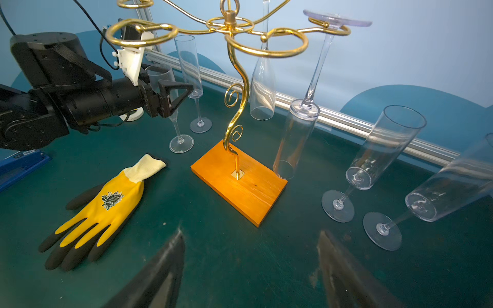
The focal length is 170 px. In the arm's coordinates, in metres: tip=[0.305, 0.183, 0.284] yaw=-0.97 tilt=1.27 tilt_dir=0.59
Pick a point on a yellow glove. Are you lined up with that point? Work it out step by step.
Yellow glove: at (101, 218)
Spot straight below the gripper: (243, 305)
Offset right in the image ≈ -0.285 m
Offset up in the image ≈ 0.117 m
Image right, in the arm's axes = (cos(yaw), sin(yaw)) = (cos(-0.97), sin(-0.97)) = (0.565, -0.825)
Image up, in the arm's axes = (-sin(yaw), cos(yaw)) = (0.825, 0.565)
Move = offset right * image right + offset up * image up = -0.285 * (0.565, -0.825) + 0.117 * (0.825, 0.565) = (-0.064, 0.301) m
Target = tip + move = (0.305, 0.183) + (-0.064, 0.301) = (0.241, 0.484) m
Distance to move = sqrt((-0.064)^2 + 0.301^2) = 0.308 m
Lined up (within 0.02 m)? 0.308 >= 0.02, so no
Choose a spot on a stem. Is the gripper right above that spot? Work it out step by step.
Stem: at (309, 97)
Spot straight below the gripper: (243, 305)
Offset right in the image ≈ 0.088 m
Offset up in the image ≈ 0.190 m
Image right, in the arm's axes = (cos(yaw), sin(yaw)) = (cos(-0.97), sin(-0.97)) = (0.565, -0.825)
Image up, in the arm's axes = (-sin(yaw), cos(yaw)) = (0.825, 0.565)
Move = offset right * image right + offset up * image up = 0.088 * (0.565, -0.825) + 0.190 * (0.825, 0.565) = (0.206, 0.035) m
Target = tip + move = (0.305, 0.183) + (0.206, 0.035) = (0.511, 0.218) m
Distance to move = sqrt(0.206^2 + 0.035^2) = 0.209 m
Lined up (within 0.02 m)? 0.209 >= 0.02, so no
